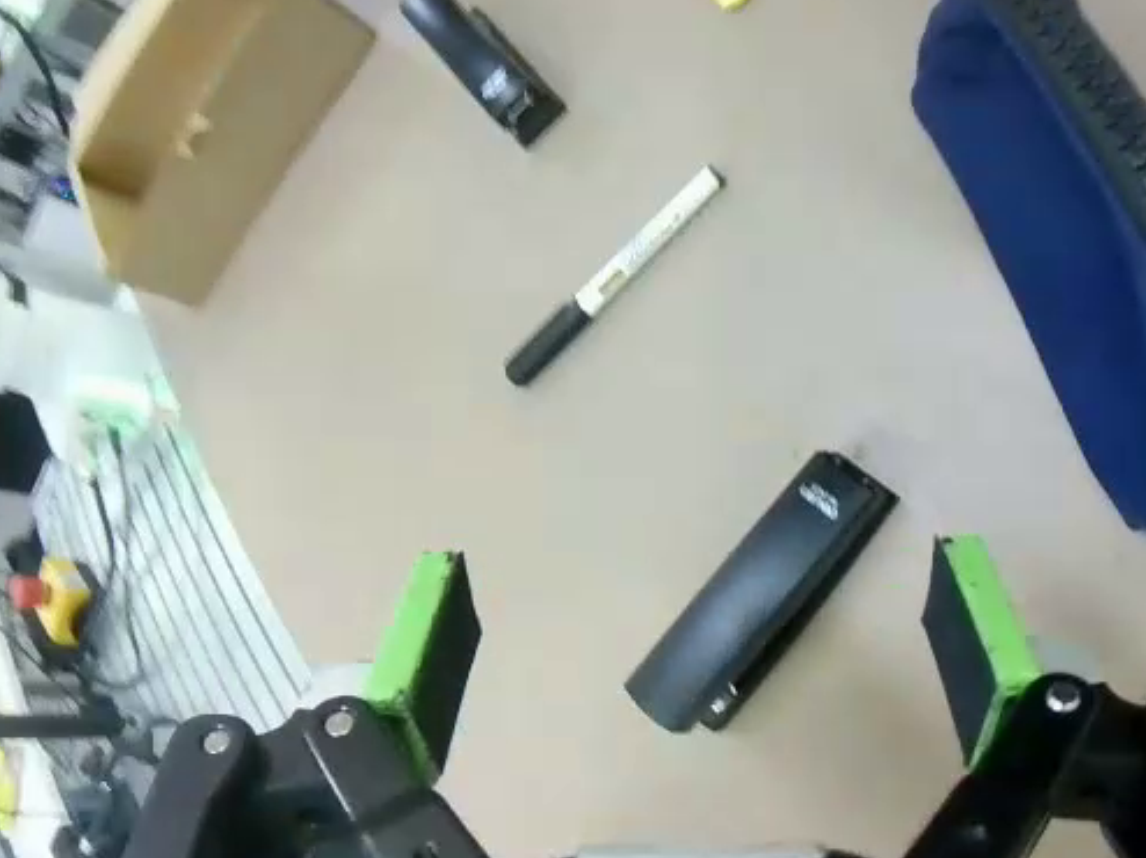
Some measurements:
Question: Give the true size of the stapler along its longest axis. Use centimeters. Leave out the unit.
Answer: 12

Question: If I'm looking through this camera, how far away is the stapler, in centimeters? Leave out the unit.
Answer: 28

